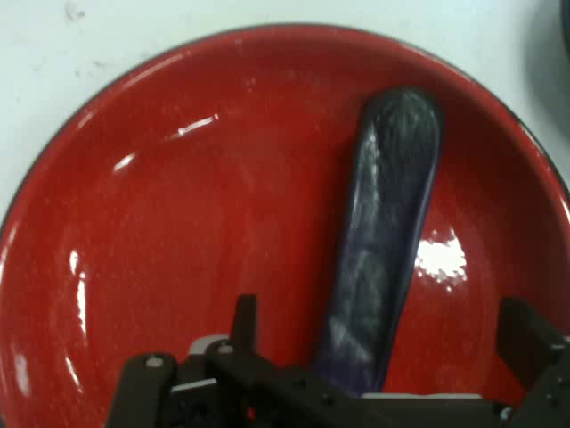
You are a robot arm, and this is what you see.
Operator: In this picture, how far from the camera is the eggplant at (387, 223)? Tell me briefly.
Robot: Somewhere near 21.6 centimetres.
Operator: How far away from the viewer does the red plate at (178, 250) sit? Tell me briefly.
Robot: It's 26.0 centimetres away.
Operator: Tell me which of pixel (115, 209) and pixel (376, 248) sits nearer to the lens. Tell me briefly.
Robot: Pixel (376, 248) is in front.
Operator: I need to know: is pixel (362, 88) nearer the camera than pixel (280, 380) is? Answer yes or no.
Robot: No.
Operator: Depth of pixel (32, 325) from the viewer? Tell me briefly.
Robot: Around 23.5 centimetres.
